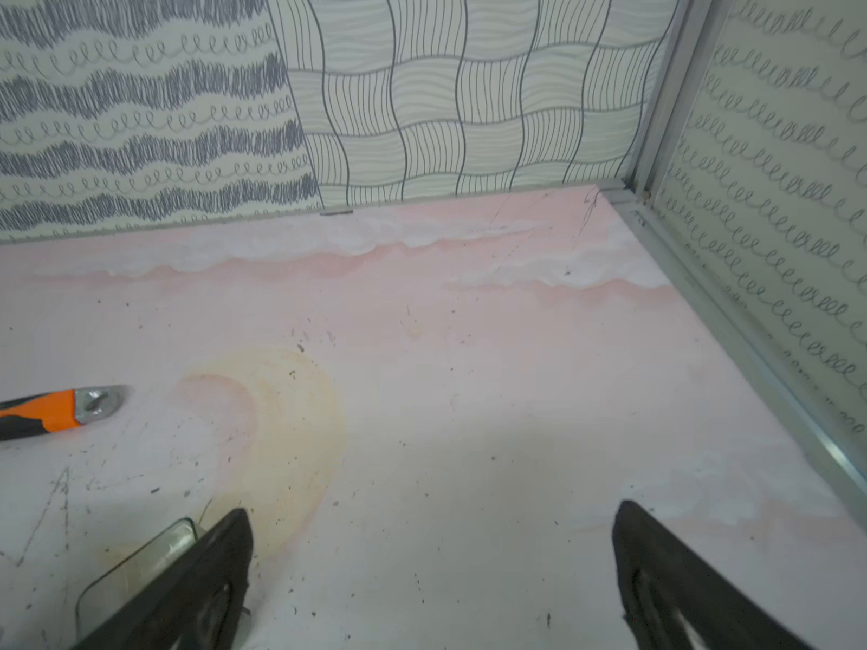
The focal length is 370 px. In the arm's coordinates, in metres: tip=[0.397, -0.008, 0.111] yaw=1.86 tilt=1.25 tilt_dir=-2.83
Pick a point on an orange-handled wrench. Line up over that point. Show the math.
Orange-handled wrench: at (13, 420)
Spot straight below the gripper: (440, 609)
Gap right in the image ≈ -0.280 m
Gap up in the image ≈ 0.091 m
Image right, in the arm's axes = (cos(yaw), sin(yaw)) = (cos(1.86), sin(1.86)) = (-0.285, 0.958)
Image up, in the arm's axes = (-sin(yaw), cos(yaw)) = (-0.958, -0.285)
Move = gap right × image right + gap up × image up = -0.280 × (-0.285, 0.958) + 0.091 × (-0.958, -0.285) = (-0.007, -0.294) m
Goal = tip + move = (0.397, -0.008) + (-0.007, -0.294) = (0.390, -0.302) m
Length of the move = √((-0.007)² + (-0.294)²) = 0.294 m
Lined up already (within 0.02 m)? 0.294 ≥ 0.02, so no
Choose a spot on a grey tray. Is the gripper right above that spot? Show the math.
Grey tray: at (136, 569)
Spot straight below the gripper: (440, 609)
Gap right in the image ≈ -0.157 m
Gap up in the image ≈ 0.014 m
Image right, in the arm's axes = (cos(yaw), sin(yaw)) = (cos(1.86), sin(1.86)) = (-0.285, 0.958)
Image up, in the arm's axes = (-sin(yaw), cos(yaw)) = (-0.958, -0.285)
Move = gap right × image right + gap up × image up = -0.157 × (-0.285, 0.958) + 0.014 × (-0.958, -0.285) = (0.031, -0.154) m
Goal = tip + move = (0.397, -0.008) + (0.031, -0.154) = (0.428, -0.162) m
Length of the move = √(0.031² + (-0.154)²) = 0.157 m
Lined up (within 0.02 m)? 0.157 ≥ 0.02, so no
